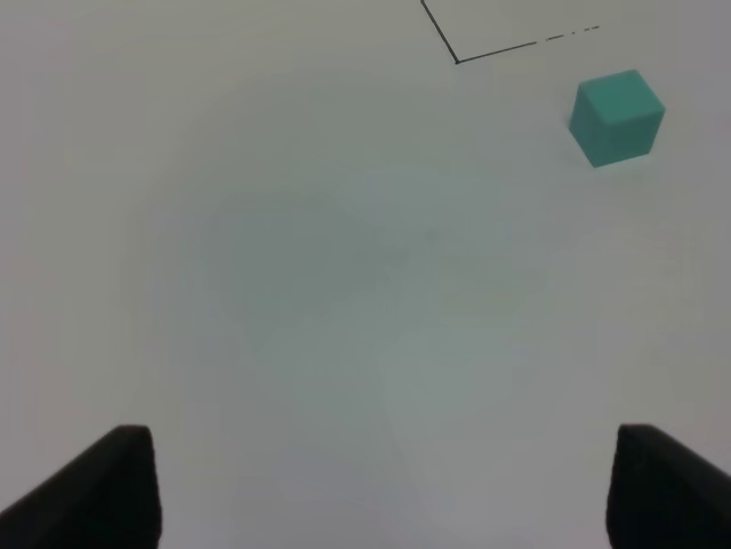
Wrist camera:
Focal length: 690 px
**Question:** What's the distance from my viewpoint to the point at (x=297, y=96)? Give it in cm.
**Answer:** About 52.1cm.

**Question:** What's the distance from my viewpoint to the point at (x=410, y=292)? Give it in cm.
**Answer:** About 41.8cm.

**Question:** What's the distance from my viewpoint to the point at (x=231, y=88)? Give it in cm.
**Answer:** About 53.1cm.

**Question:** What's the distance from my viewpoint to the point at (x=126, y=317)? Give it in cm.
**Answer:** About 42.1cm.

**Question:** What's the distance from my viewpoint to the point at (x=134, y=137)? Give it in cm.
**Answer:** About 50.8cm.

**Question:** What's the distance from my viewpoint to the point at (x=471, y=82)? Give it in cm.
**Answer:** About 51.7cm.

